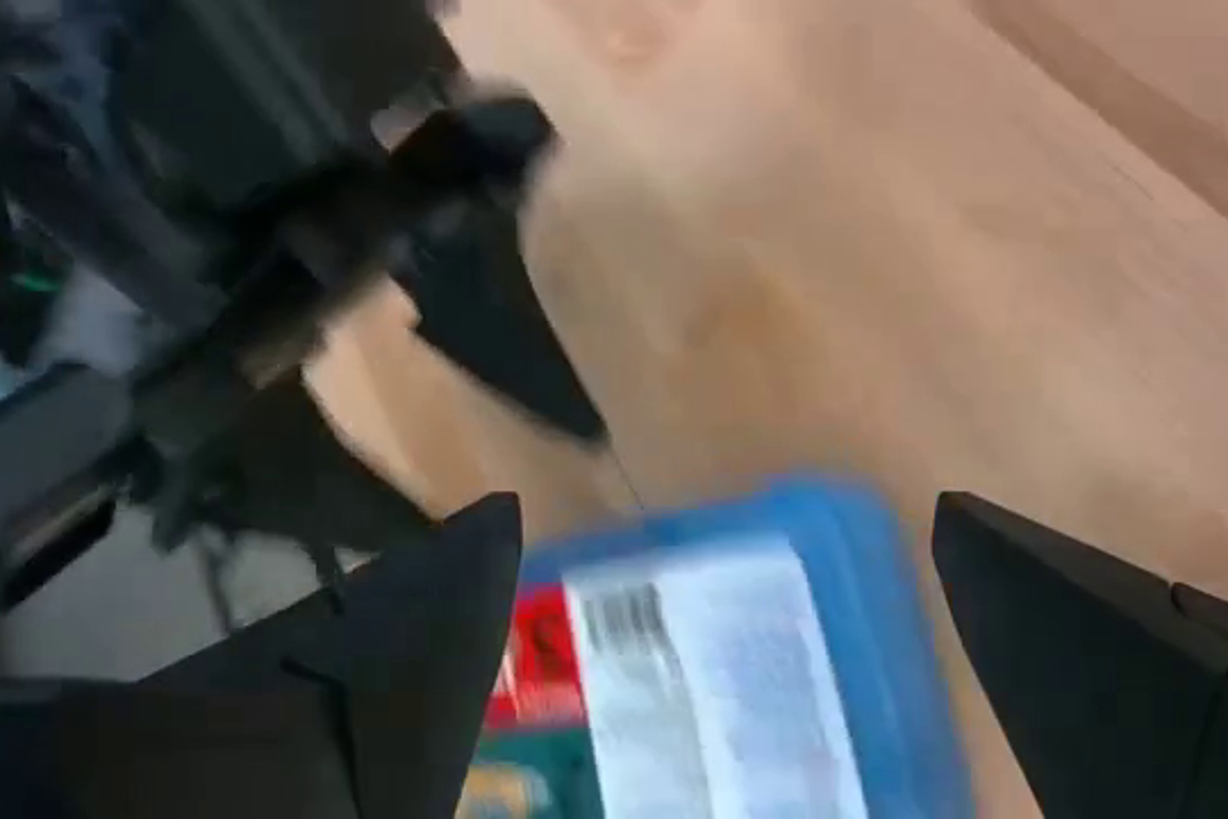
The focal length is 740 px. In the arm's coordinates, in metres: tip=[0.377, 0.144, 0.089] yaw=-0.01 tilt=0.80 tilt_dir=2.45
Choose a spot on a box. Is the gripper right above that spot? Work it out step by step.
Box: pixel (715, 638)
Where the gripper would land: (959, 519)
Offset right in the image ~ -0.045 m
Offset up in the image ~ -0.027 m
Image right, in the arm's axes = (cos(yaw), sin(yaw)) = (cos(-0.01), sin(-0.01)) = (1.000, -0.010)
Image up, in the arm's axes = (-sin(yaw), cos(yaw)) = (0.010, 1.000)
Move = offset right * image right + offset up * image up = -0.045 * (1.000, -0.010) + (-0.027) * (0.010, 1.000) = (-0.045, -0.027) m
Goal = tip + move = (0.377, 0.144) + (-0.045, -0.027) = (0.332, 0.117) m
Distance to move = sqrt((-0.045)**2 + (-0.027)**2) = 0.052 m
Lined up (within 0.02 m)? 0.052 >= 0.02, so no
